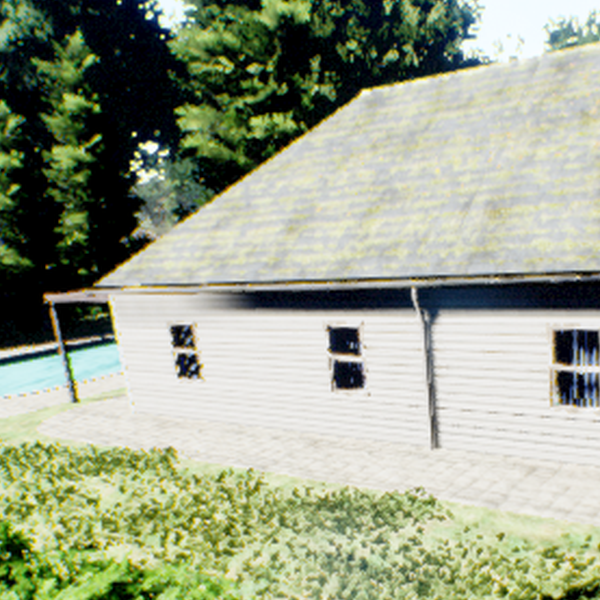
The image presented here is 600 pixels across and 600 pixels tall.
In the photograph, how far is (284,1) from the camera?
46.8 m

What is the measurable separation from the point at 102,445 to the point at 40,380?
1997 cm

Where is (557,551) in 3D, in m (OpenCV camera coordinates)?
(3.43, 3.34, 8.47)

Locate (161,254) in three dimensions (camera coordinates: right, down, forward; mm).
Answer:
(-3390, -981, 18947)

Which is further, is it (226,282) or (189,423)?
(189,423)

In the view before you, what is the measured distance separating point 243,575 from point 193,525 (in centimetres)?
232

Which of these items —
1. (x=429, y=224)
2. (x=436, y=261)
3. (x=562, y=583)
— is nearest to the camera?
(x=562, y=583)

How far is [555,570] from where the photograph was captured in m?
7.93

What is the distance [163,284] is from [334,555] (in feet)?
33.1

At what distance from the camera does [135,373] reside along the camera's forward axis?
64.0 ft

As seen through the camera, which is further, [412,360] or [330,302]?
[330,302]

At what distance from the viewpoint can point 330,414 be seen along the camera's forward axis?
50.0ft

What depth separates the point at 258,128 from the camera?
45.3 meters

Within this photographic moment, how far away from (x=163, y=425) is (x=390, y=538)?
9.61m

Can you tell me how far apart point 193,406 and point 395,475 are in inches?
291

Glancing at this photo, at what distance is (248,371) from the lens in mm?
16713

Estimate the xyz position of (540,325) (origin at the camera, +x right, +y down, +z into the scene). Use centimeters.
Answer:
(423, 46, 1181)

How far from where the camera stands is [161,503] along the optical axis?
12.2 m

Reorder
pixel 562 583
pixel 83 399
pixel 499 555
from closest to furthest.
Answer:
pixel 562 583 < pixel 499 555 < pixel 83 399

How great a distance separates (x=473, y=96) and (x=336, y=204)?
410cm

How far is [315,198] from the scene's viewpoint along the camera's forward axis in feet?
56.0

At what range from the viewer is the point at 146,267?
18.8m

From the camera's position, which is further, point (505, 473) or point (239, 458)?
point (239, 458)
